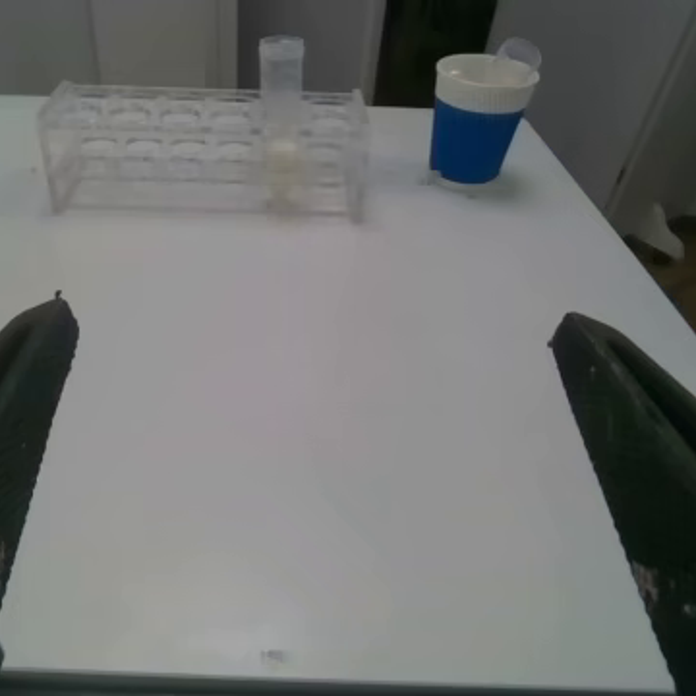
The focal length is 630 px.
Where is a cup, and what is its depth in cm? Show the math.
Position in the image: (484, 86)
Endpoints: (479, 182), (489, 55)
Apparent span = √((489 − 479)² + (182 − 55)²) = 127 px
True span ≈ 10.2 cm
Depth = focal length × true span / apparent span = 630 × 10.2 / 127 = 50.6 cm
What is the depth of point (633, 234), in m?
1.75
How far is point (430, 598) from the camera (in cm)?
25.7
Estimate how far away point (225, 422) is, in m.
0.32
